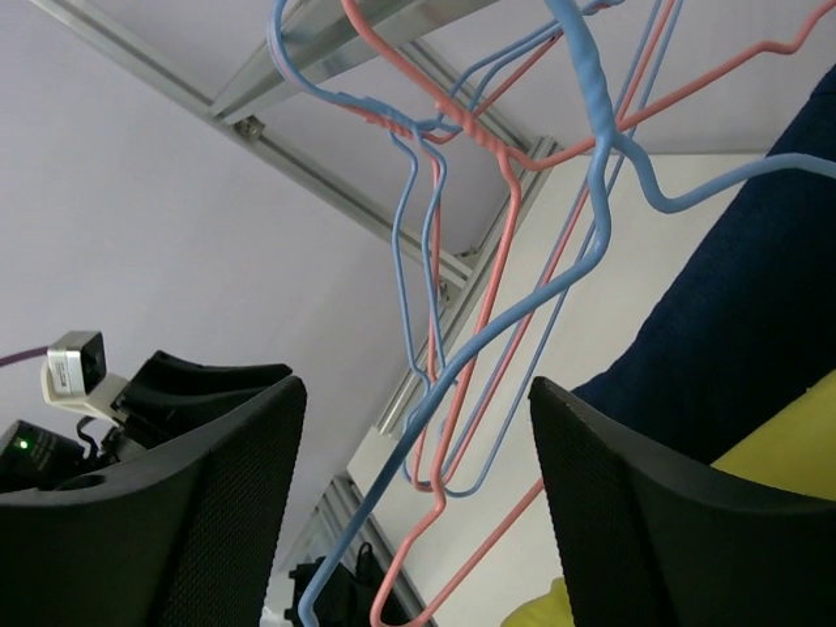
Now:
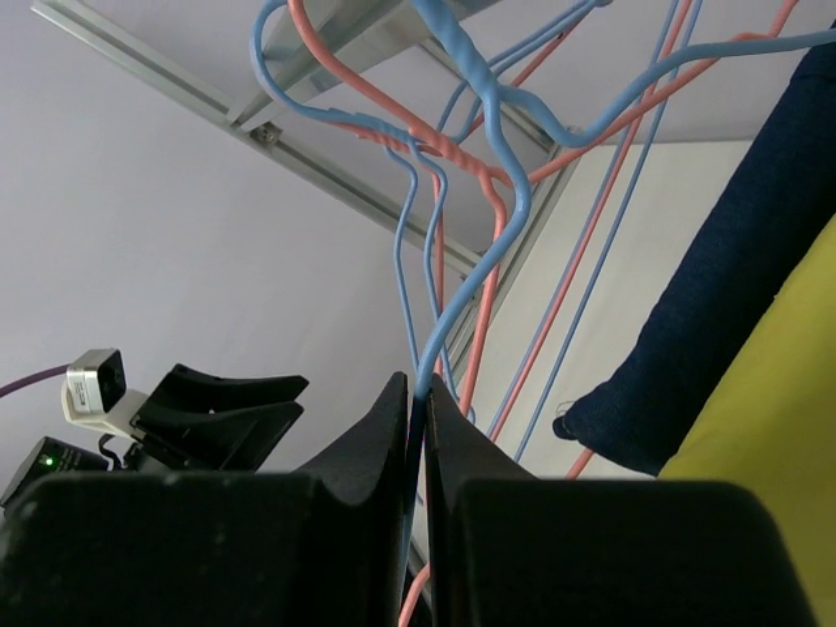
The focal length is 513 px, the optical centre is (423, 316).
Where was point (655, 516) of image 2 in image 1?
on the gripper
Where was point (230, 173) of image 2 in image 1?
[210, 166]
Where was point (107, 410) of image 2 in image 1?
[88, 392]
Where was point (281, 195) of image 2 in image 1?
[261, 190]
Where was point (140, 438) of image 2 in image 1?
[122, 420]
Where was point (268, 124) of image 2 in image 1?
[251, 118]
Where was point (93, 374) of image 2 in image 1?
[75, 354]
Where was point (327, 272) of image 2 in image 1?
[304, 269]
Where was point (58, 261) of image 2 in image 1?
[27, 249]
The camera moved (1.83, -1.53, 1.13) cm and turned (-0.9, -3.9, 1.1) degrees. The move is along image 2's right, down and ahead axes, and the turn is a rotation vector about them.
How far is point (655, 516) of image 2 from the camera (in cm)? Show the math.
Same point in image 1: it moves with the camera, so can't triangulate
Depth by eye ~ 3.3 cm
